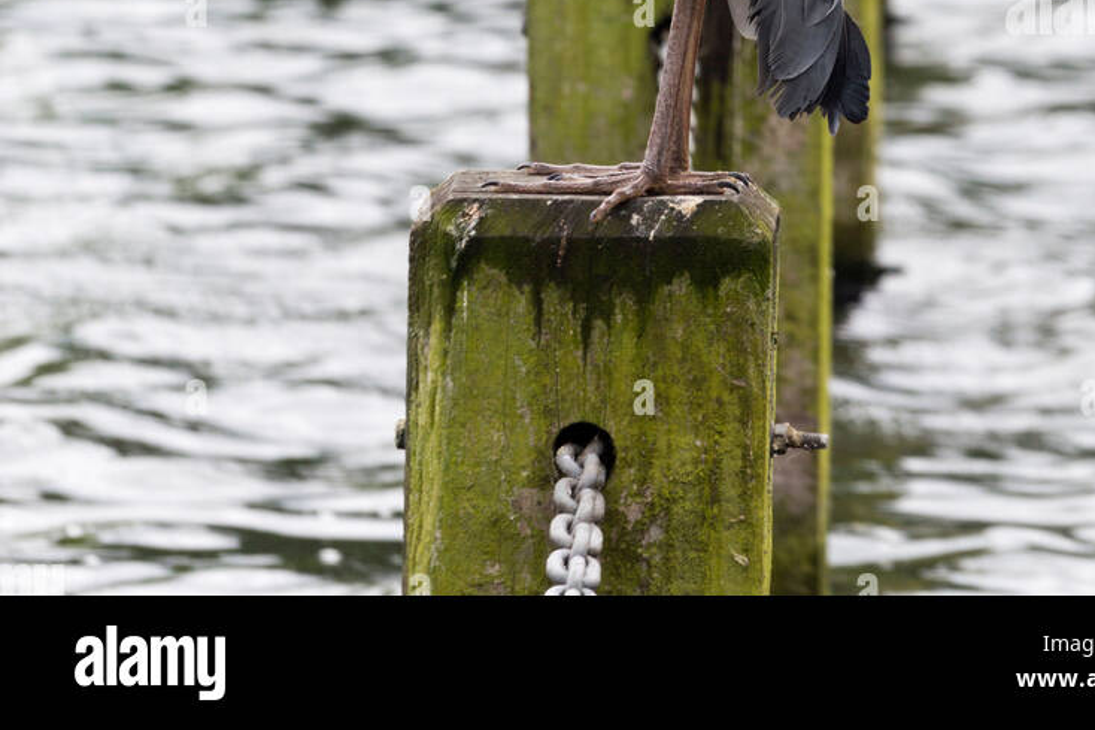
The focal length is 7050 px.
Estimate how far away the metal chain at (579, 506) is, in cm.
666.8
